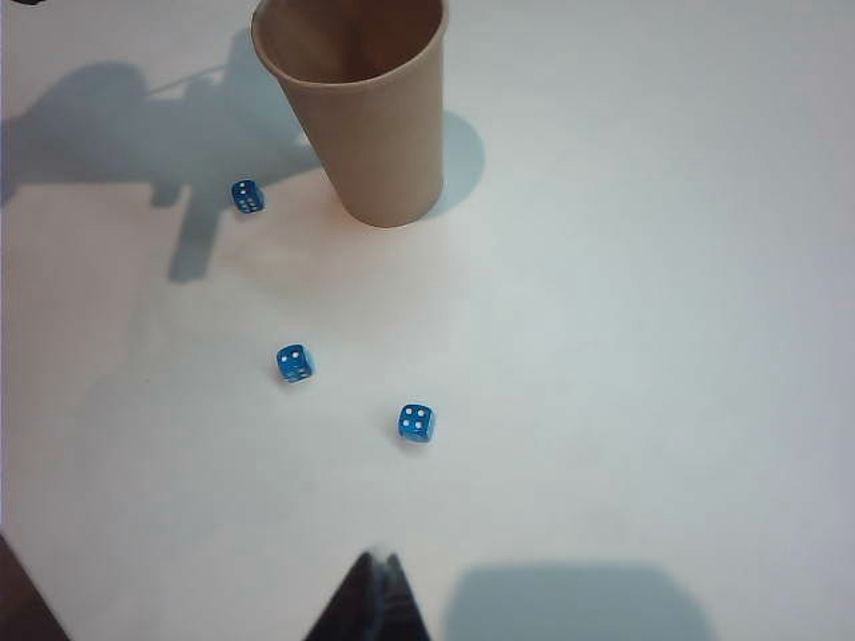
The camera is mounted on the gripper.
how far is the blue die at x=417, y=417 in front of gripper along the direction its pointing
Reply in plain English.
Roughly 11.7 centimeters.
